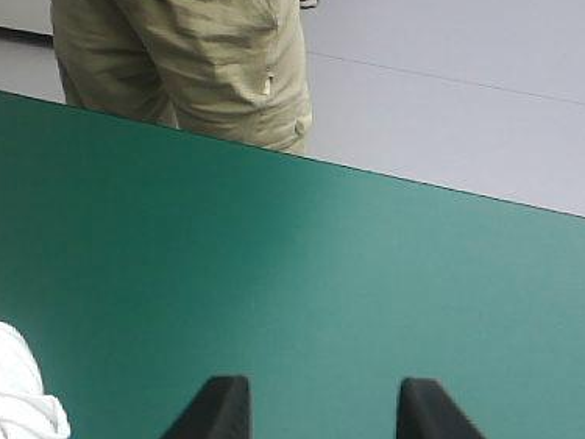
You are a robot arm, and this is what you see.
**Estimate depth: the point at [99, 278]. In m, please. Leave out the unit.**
0.66

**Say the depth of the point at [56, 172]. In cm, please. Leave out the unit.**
76

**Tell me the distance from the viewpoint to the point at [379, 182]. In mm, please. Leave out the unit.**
793

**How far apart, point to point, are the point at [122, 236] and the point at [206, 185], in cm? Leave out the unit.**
11

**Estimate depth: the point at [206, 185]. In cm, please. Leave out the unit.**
77

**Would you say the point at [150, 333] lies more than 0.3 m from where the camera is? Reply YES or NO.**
YES

